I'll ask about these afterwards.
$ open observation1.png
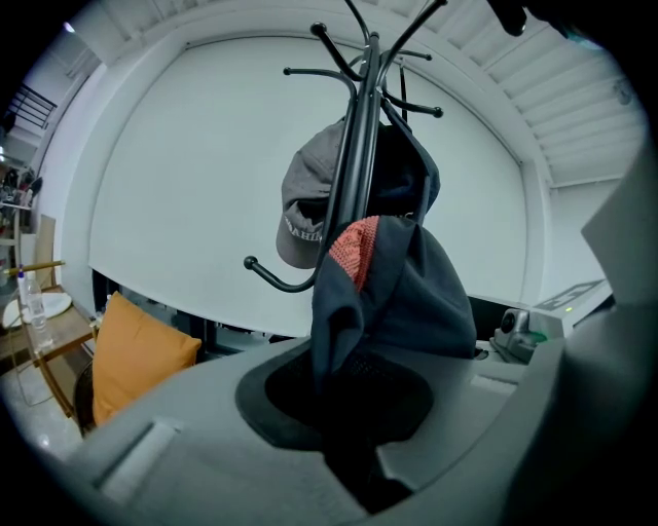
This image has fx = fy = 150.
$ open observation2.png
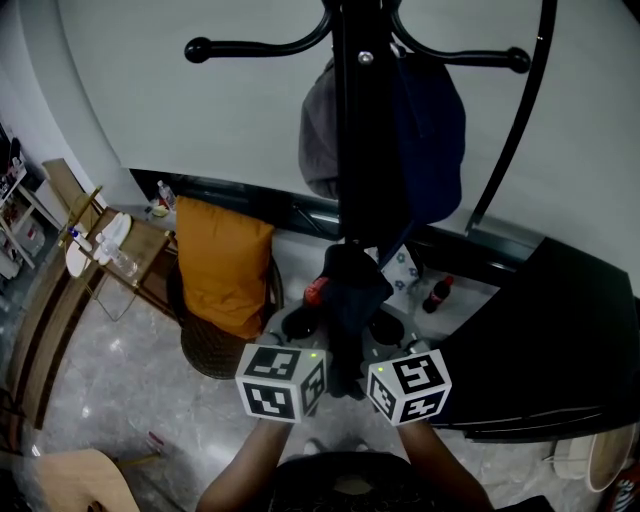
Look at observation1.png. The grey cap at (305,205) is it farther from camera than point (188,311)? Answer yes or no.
no
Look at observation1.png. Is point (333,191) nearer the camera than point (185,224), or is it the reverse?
Point (333,191).
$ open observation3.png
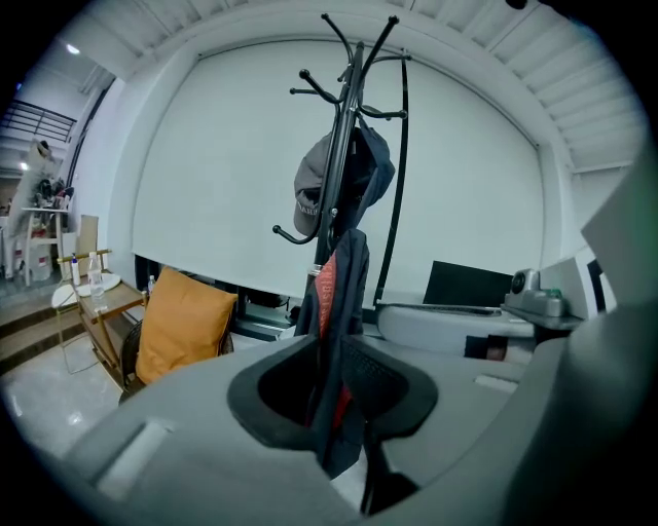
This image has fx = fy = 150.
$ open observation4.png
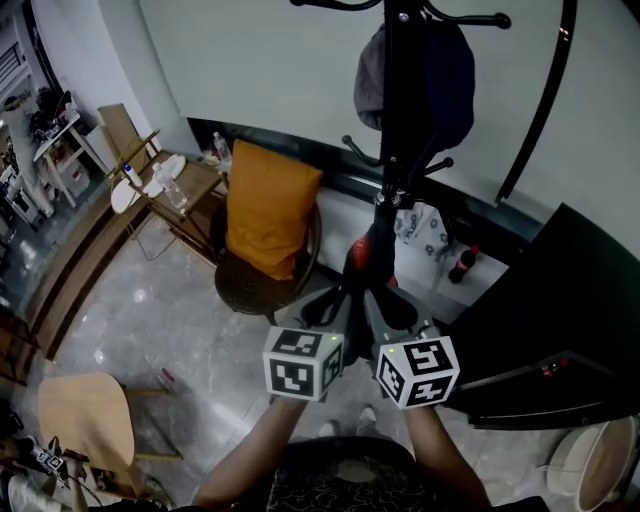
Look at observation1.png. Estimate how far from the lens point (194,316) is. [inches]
That's 23.0 inches.
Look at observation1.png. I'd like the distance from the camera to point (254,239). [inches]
Its depth is about 20.1 inches.
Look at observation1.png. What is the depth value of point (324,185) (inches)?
Looks like 8.2 inches.
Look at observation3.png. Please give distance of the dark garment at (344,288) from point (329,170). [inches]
Looks like 10.0 inches.
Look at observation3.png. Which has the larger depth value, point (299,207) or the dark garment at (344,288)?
I think point (299,207).
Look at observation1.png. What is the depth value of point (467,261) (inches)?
The camera is 26.6 inches from point (467,261).
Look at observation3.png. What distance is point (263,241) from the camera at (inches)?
About 26.8 inches from the camera.
